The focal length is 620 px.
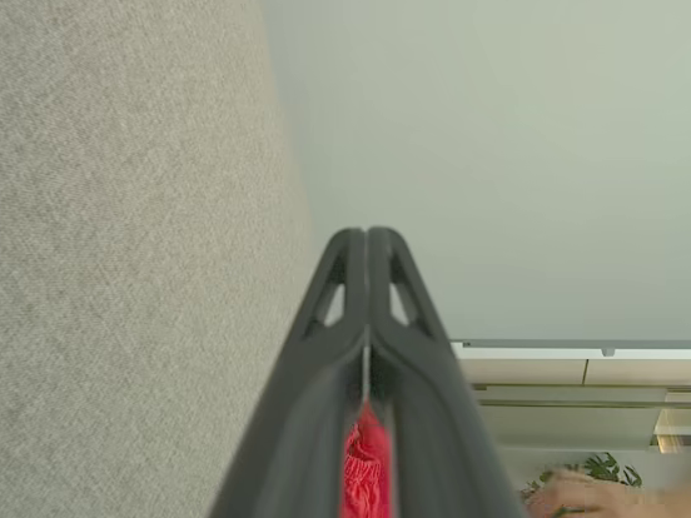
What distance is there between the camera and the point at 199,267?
26.9 cm

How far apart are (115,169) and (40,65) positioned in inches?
1.80

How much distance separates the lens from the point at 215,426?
287mm

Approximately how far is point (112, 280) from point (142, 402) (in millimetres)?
51

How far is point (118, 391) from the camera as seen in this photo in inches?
8.49

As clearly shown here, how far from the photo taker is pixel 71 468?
197 millimetres

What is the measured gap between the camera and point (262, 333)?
1.129 ft

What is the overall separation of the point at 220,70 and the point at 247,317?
0.127m

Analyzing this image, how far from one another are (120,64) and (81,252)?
68 millimetres

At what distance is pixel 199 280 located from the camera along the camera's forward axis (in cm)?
26.9

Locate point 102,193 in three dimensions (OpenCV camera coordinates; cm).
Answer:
(-8.1, -2.2, 20.1)

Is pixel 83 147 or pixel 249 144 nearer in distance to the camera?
pixel 83 147

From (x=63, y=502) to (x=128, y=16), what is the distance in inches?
6.47

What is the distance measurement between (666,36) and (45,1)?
0.612 meters

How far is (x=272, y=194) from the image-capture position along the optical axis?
363mm

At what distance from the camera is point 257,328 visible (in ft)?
1.102

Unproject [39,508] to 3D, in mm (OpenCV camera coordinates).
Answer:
(-92, 75, 186)

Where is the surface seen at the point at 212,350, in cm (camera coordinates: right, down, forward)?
(-6.1, 4.2, 28.3)

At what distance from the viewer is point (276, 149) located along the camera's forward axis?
376 mm
